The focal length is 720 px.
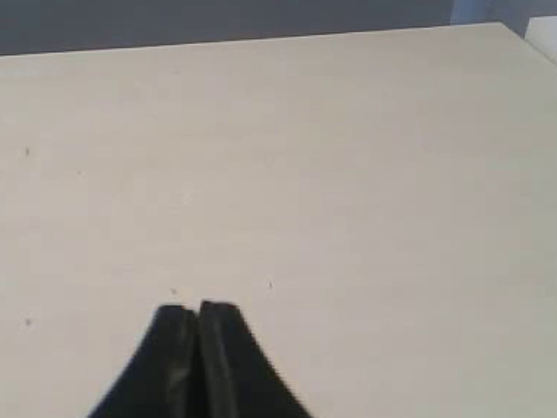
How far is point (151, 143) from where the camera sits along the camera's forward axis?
0.518m

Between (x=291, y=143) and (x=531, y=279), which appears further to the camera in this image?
(x=291, y=143)

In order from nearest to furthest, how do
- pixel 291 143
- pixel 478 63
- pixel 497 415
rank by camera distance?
1. pixel 497 415
2. pixel 291 143
3. pixel 478 63

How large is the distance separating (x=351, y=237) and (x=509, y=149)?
15.4 centimetres

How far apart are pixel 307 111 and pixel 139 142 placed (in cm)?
13.4

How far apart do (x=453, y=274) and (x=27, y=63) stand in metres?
0.419

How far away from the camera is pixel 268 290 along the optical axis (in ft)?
1.303

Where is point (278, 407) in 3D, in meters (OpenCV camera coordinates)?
(0.000, 0.023, 0.086)

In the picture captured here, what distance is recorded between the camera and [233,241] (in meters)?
0.429

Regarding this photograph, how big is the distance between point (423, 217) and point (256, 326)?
13.9 centimetres

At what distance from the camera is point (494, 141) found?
529mm

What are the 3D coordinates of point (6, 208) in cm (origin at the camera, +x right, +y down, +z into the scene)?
(-17.4, 0.0, 45.0)

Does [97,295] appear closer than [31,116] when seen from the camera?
Yes

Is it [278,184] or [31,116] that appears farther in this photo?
[31,116]

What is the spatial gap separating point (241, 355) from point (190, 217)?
0.353 metres

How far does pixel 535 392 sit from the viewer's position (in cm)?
35.0

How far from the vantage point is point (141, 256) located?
0.417 m

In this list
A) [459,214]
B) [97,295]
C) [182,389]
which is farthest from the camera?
[459,214]

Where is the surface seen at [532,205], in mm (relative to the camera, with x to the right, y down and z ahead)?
(156, -3, 468)

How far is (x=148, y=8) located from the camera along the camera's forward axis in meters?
0.824

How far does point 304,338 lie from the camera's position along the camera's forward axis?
1.213 ft

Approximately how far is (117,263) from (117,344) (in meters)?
0.061

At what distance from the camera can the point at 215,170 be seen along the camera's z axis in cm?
49.1
